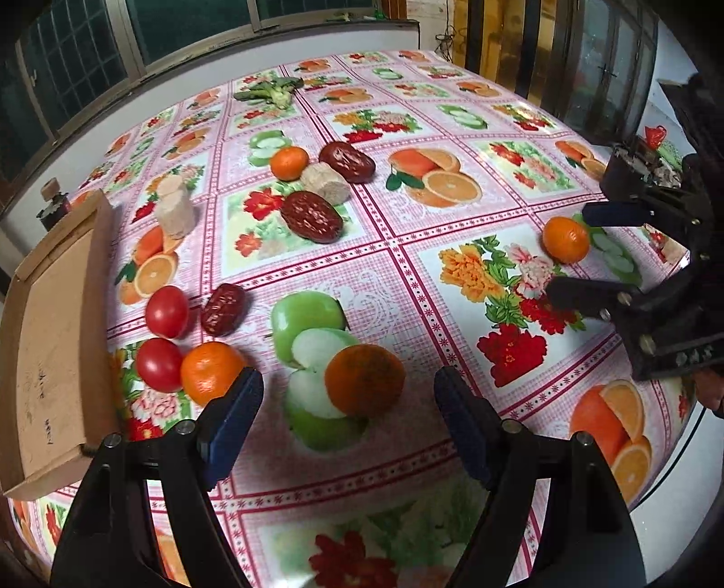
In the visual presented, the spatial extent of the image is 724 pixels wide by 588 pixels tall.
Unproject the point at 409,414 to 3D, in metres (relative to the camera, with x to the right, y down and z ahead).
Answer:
(0.028, 0.054, 0.117)

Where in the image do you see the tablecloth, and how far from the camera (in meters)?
(453, 281), 0.155 meters

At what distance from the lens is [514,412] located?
0.107 meters

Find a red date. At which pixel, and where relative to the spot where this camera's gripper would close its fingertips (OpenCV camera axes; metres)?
(223, 309), offset (-0.066, -0.028, 0.008)

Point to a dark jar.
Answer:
[52,206]

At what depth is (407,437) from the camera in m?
0.110

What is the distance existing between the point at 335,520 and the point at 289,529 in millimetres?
21

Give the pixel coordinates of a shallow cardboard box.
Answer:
(45, 344)

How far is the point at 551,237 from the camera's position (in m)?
0.145

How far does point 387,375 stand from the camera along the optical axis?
10.6 cm

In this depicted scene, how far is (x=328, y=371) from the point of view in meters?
0.111

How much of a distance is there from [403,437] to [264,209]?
18.4cm

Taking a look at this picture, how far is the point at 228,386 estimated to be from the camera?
0.113 m

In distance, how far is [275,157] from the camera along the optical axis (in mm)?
209

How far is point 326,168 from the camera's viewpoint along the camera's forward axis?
18.6 centimetres

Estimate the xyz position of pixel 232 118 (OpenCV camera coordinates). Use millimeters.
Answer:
(-182, -281, 347)

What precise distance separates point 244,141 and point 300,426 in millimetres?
312

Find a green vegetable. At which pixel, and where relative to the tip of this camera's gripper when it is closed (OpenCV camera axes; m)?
[272,92], offset (-0.114, -0.343, 0.197)

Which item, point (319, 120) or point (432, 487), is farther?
point (319, 120)

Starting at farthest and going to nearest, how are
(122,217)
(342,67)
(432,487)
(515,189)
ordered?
(342,67) → (122,217) → (515,189) → (432,487)

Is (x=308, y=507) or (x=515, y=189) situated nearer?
(x=308, y=507)

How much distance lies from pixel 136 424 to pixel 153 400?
21mm

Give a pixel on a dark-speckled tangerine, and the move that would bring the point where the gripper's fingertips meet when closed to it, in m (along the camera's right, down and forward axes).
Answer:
(364, 381), offset (0.007, -0.002, -0.027)
